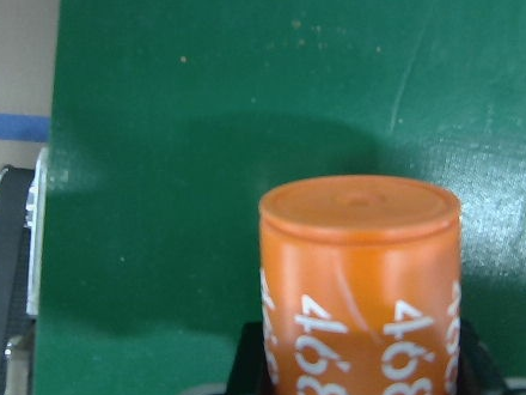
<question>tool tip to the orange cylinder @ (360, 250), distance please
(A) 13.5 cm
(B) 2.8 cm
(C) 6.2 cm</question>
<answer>(C)</answer>
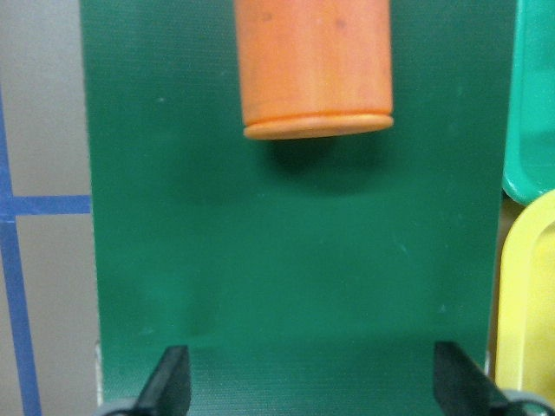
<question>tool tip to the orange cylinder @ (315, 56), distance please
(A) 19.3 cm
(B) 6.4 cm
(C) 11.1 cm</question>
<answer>(C)</answer>
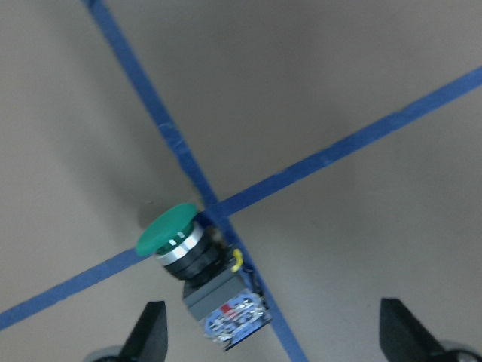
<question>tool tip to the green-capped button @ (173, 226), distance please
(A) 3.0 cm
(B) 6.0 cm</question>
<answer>(B)</answer>
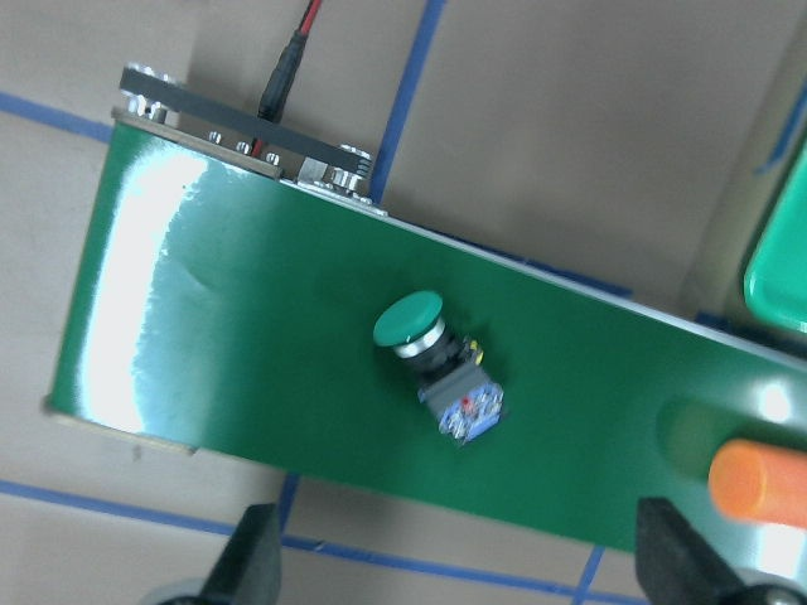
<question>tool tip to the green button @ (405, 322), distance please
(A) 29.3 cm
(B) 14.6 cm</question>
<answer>(B)</answer>
